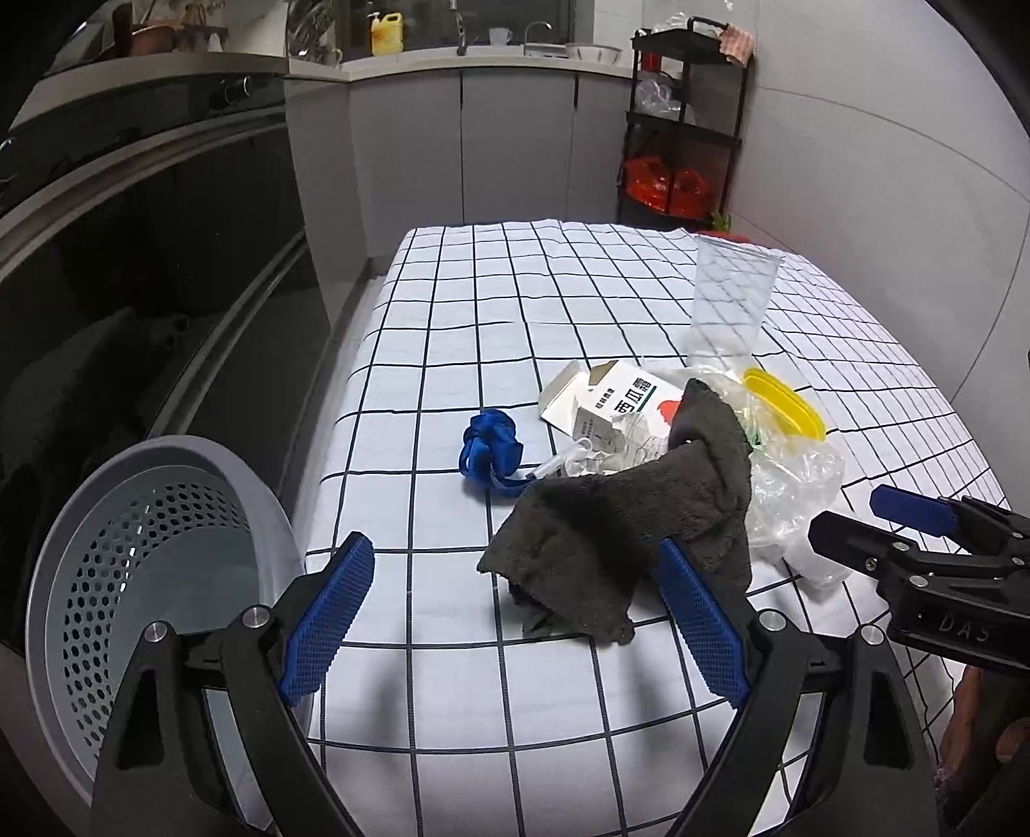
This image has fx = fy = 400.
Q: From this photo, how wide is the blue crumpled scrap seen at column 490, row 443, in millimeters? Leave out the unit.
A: 34
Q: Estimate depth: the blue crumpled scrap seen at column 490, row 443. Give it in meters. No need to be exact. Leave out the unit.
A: 0.19
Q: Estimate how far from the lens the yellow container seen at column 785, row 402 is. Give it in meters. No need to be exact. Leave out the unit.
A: 0.24
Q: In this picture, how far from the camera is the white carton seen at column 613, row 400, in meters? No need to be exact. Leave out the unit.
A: 0.21
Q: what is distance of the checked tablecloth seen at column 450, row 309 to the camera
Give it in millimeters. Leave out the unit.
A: 327
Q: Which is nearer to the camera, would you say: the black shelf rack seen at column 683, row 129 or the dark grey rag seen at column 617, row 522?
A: dark grey rag
